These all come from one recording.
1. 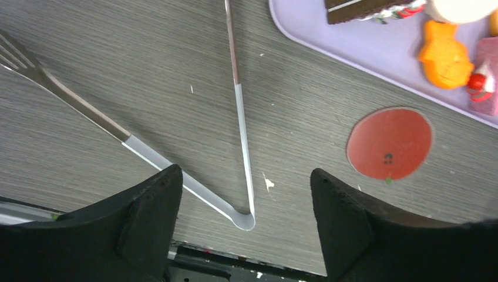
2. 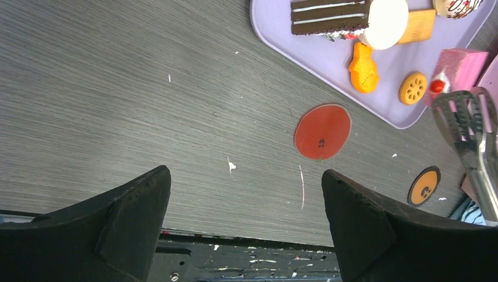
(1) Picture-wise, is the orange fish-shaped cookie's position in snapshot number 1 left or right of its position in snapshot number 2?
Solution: Right
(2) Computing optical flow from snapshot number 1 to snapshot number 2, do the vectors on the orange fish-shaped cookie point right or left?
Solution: Left
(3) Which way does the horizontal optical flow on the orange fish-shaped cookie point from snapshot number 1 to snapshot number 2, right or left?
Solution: Left
